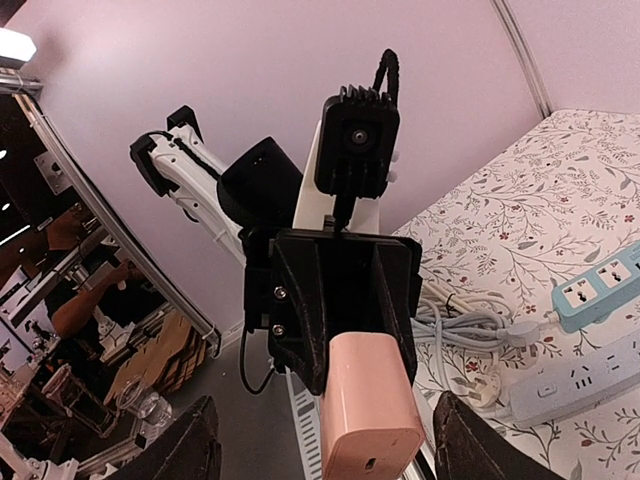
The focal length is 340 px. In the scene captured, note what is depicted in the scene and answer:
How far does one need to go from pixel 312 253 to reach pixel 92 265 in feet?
2.57

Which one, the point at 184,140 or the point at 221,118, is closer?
the point at 184,140

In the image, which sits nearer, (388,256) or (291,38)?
(388,256)

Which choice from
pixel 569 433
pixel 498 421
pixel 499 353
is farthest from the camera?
pixel 499 353

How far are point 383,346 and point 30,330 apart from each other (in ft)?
11.48

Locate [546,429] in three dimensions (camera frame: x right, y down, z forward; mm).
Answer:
(213, 182, 239)

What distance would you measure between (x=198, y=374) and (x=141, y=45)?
699 millimetres

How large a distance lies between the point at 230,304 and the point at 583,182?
75.1 cm

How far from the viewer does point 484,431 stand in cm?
6.6

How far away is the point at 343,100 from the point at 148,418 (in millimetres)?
697

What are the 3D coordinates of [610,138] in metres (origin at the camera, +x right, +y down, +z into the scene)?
(0.571, -0.196, 0.486)

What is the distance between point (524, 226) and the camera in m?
0.48

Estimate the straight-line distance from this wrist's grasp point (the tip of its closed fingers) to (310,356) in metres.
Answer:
0.03

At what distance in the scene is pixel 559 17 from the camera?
1.682ft

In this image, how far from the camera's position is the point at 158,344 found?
0.82 meters

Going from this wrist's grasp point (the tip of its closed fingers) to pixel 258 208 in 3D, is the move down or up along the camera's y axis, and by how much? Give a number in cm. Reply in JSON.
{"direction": "up", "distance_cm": 7.4}

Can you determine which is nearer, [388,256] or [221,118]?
[388,256]

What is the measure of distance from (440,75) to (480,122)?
0.506ft

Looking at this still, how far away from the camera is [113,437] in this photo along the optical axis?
197.2cm

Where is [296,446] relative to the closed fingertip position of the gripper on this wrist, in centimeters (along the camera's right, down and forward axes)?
(-3.4, 22.3, 29.9)

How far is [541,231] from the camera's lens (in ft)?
1.47

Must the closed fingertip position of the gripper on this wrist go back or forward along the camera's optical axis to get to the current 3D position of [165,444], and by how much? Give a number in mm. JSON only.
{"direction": "back", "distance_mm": 29}

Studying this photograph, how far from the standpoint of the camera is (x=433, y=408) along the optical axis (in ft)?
1.11

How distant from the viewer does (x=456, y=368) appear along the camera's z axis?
0.36 metres

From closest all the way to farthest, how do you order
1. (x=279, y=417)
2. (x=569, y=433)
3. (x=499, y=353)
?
1. (x=569, y=433)
2. (x=499, y=353)
3. (x=279, y=417)

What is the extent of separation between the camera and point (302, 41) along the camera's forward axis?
597 mm

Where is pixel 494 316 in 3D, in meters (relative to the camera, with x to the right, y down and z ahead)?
(0.193, 0.088, 0.342)
